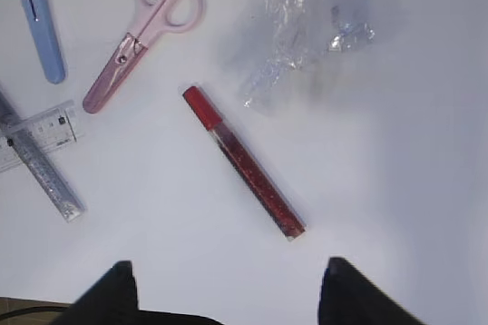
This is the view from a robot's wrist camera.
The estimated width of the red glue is 0.6 in.
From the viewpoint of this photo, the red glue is 12.5 in away.
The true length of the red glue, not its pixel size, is 5.2 in.
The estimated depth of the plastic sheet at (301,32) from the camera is 11.8 in.
